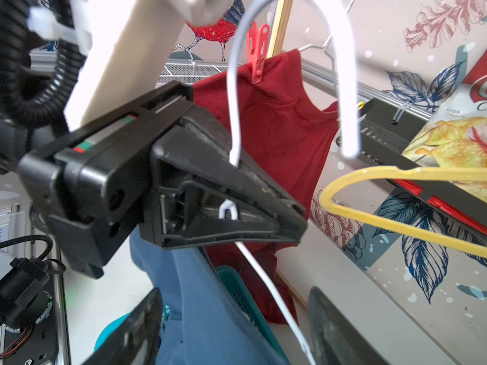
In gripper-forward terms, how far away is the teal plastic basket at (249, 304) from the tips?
0.197 m
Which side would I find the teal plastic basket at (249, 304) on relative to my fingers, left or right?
right
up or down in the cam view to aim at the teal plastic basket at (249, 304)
down
